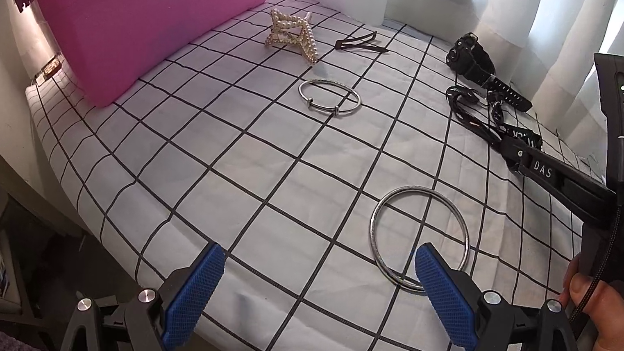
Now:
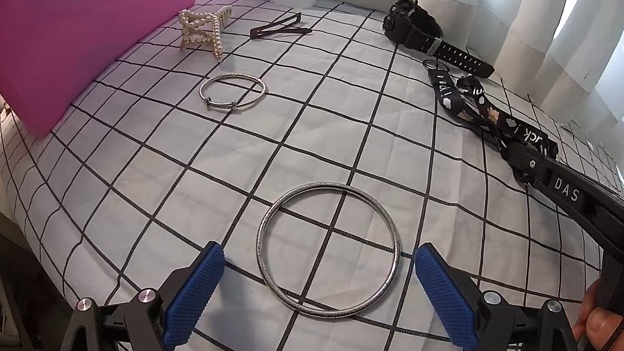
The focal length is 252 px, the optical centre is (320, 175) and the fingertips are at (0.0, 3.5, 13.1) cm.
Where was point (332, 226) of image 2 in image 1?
[424, 221]
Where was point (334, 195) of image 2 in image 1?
[423, 197]
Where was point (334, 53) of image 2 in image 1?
[409, 75]
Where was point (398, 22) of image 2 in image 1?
[462, 56]
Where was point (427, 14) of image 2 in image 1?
[483, 50]
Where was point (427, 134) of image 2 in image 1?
[484, 157]
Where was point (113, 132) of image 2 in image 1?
[204, 114]
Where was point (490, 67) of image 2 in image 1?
[529, 103]
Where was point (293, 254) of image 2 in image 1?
[397, 240]
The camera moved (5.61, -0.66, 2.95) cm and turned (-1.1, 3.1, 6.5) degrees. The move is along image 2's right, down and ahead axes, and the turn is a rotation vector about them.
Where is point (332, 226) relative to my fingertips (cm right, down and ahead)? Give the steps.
In image 1: (424, 221)
Lens distortion: too large to triangulate
Depth ≈ 12.8 cm
Right of the camera = (x − centre x) × depth / focal length = (332 − 320) × 12.8 / 252 = 0.6 cm
Down from the camera = (y − centre y) × depth / focal length = (226 − 175) × 12.8 / 252 = 2.6 cm
From the fingertips = (right, down, depth) − fingertips = (0.6, 2.6, 12.8) − (0.0, 3.5, 13.1) = (0.6, -0.9, -0.3) cm
Would the fingertips close on that exact spot? yes
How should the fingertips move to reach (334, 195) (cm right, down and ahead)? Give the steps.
In image 1: (423, 197)
Lens distortion: too large to triangulate
Depth ≈ 13.8 cm
Right of the camera = (x − centre x) × depth / focal length = (334 − 320) × 13.8 / 252 = 0.8 cm
Down from the camera = (y − centre y) × depth / focal length = (195 − 175) × 13.8 / 252 = 1.1 cm
From the fingertips = (right, down, depth) − fingertips = (0.8, 1.1, 13.8) − (0.0, 3.5, 13.1) = (0.8, -2.4, 0.7) cm
Would the fingertips close on that exact spot? no
